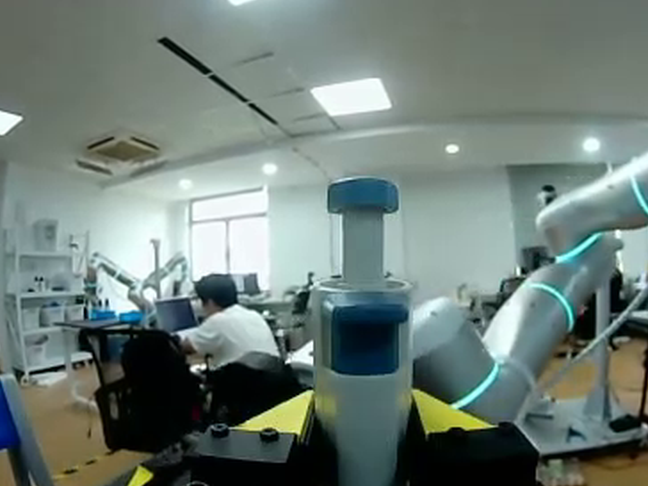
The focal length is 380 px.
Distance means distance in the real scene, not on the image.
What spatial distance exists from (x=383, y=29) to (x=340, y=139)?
184.2 cm

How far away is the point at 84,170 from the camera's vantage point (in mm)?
4348

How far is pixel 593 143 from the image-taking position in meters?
3.70

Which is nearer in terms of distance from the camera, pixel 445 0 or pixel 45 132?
pixel 445 0

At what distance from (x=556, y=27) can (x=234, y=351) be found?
280.9cm

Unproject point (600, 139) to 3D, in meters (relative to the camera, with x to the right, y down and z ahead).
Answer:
(3.329, -1.304, 3.581)

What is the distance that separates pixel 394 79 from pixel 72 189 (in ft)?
14.23

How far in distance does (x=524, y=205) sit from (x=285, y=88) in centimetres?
380.8

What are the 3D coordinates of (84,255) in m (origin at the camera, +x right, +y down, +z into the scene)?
(-3.242, 0.143, 4.365)

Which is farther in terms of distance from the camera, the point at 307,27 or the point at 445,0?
the point at 307,27

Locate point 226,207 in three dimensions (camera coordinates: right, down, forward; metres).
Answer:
(-1.603, -0.587, 6.087)

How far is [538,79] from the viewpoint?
2602 mm

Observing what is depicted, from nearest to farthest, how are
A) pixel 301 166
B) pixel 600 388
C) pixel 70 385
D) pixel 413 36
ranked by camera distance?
pixel 600 388
pixel 413 36
pixel 70 385
pixel 301 166

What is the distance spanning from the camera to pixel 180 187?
218.44 inches

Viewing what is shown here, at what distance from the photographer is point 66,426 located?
2.19 meters

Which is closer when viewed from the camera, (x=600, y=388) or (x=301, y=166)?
(x=600, y=388)

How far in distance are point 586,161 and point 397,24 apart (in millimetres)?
4092

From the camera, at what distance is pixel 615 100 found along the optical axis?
8.805 feet

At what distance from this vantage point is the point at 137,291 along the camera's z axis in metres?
2.65

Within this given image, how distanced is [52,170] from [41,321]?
192.8 cm

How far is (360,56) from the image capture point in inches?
98.28

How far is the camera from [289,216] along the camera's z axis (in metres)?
5.82

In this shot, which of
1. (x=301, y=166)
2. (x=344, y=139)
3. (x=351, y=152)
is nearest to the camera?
(x=344, y=139)
